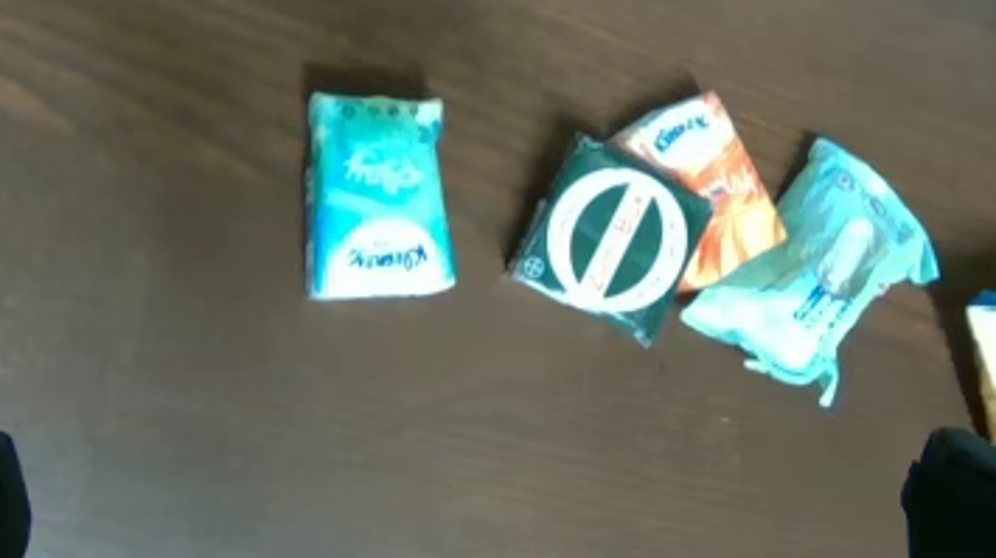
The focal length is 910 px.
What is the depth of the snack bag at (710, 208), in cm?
38.3
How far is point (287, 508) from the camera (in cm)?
32.9
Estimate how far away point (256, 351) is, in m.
0.338
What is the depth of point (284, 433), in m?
0.335
